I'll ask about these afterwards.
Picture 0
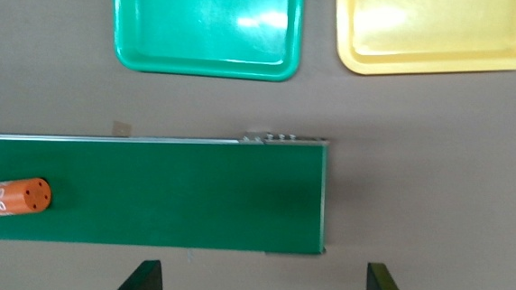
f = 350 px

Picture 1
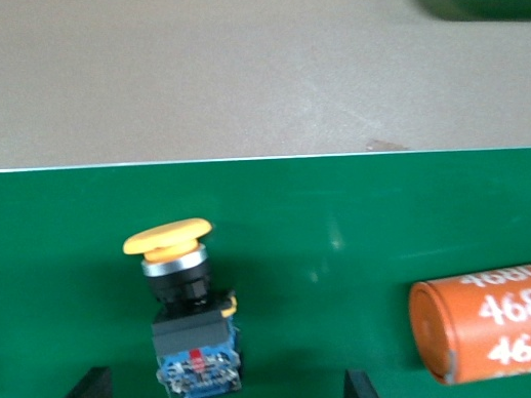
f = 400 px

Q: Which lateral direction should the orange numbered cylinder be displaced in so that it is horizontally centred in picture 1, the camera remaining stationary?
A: Left
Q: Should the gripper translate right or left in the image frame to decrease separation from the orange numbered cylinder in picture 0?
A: Left
